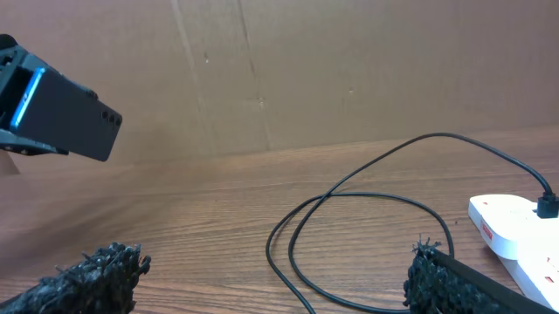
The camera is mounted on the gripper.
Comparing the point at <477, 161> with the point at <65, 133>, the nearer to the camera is the point at <65, 133>.
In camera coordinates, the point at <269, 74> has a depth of 23.4 in.
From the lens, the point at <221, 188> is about 21.6 in away.
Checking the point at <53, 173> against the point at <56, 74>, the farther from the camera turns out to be the point at <53, 173>.
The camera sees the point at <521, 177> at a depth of 16.0 in.
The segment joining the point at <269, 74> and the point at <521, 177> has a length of 18.2 in.
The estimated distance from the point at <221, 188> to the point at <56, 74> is 12.4 in.
